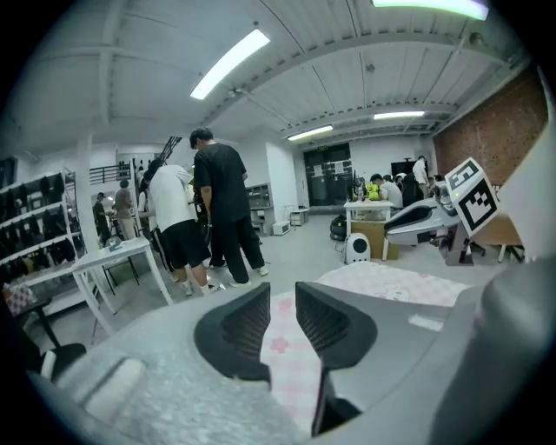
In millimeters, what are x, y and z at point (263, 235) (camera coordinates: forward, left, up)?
(3221, 397, -428)

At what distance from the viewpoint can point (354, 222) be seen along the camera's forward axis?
163.2 cm

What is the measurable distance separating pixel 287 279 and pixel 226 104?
3.026 metres

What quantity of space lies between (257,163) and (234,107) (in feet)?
5.112

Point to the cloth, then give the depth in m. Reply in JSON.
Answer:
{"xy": [382, 282], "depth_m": 0.299}

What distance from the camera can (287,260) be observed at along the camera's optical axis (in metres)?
1.957

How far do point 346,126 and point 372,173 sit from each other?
1798 mm

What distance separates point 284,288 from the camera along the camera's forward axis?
1.349 meters

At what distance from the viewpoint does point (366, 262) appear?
1.367 feet

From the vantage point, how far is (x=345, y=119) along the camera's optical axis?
2.518 metres

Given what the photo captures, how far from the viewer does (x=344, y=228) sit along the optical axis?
7.335ft

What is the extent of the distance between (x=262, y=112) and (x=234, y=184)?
93.90 inches

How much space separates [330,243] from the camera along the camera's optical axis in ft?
7.579

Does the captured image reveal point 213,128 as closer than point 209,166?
No

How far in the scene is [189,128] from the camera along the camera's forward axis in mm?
2207

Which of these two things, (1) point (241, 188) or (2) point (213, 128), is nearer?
(1) point (241, 188)

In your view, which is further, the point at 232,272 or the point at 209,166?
the point at 232,272

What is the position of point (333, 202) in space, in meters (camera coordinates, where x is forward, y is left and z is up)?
(4.912, -2.104, 0.625)
